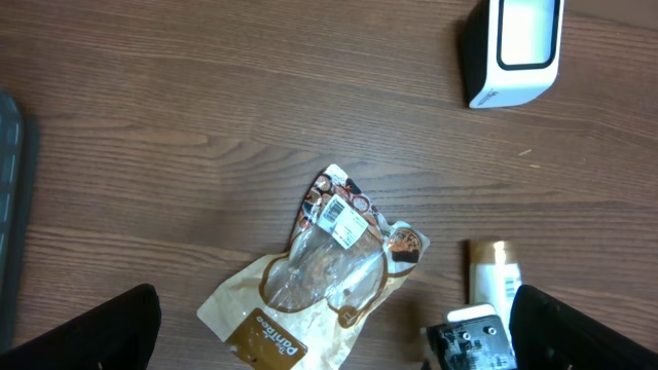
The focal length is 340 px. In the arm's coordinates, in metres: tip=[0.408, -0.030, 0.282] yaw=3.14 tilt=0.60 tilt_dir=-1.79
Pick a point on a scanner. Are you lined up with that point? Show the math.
Scanner: at (514, 46)
Going straight down, the gripper lands at: (293, 249)
Offset right in the picture ~ 0.234 m
Offset up in the picture ~ 0.222 m
Picture right, in the arm's axes = (cos(yaw), sin(yaw)) = (cos(3.14), sin(3.14)) = (-1.000, 0.002)
Picture up, in the arm's axes = (-sin(yaw), cos(yaw)) = (-0.002, -1.000)
Move = offset right * picture right + offset up * picture up = 0.234 * (-1.000, 0.002) + 0.222 * (-0.002, -1.000) = (-0.234, -0.222) m
Target = tip + move = (0.408, -0.030) + (-0.234, -0.222) = (0.174, -0.252) m
Length of the move = sqrt((-0.234)**2 + (-0.222)**2) = 0.323 m
Lined up (within 0.02 m)? 0.323 >= 0.02, so no
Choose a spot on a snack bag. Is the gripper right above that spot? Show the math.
Snack bag: at (329, 278)
Going straight down, the gripper lands at: (293, 249)
Offset right in the picture ~ 0.039 m
Offset up in the picture ~ -0.030 m
Picture right, in the arm's axes = (cos(yaw), sin(yaw)) = (cos(3.14), sin(3.14)) = (-1.000, 0.002)
Picture up, in the arm's axes = (-sin(yaw), cos(yaw)) = (-0.002, -1.000)
Move = offset right * picture right + offset up * picture up = 0.039 * (-1.000, 0.002) + (-0.030) * (-0.002, -1.000) = (-0.039, 0.030) m
Target = tip + move = (0.408, -0.030) + (-0.039, 0.030) = (0.369, 0.000) m
Length of the move = sqrt((-0.039)**2 + 0.030**2) = 0.049 m
Lined up (within 0.02 m)? 0.049 >= 0.02, so no
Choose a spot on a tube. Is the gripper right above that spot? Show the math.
Tube: at (494, 269)
Going straight down, the gripper lands at: (293, 249)
Offset right in the picture ~ 0.222 m
Offset up in the picture ~ -0.022 m
Picture right, in the arm's axes = (cos(yaw), sin(yaw)) = (cos(3.14), sin(3.14)) = (-1.000, 0.002)
Picture up, in the arm's axes = (-sin(yaw), cos(yaw)) = (-0.002, -1.000)
Move = offset right * picture right + offset up * picture up = 0.222 * (-1.000, 0.002) + (-0.022) * (-0.002, -1.000) = (-0.222, 0.022) m
Target = tip + move = (0.408, -0.030) + (-0.222, 0.022) = (0.186, -0.008) m
Length of the move = sqrt((-0.222)**2 + 0.022**2) = 0.223 m
Lined up (within 0.02 m)? 0.223 >= 0.02, so no
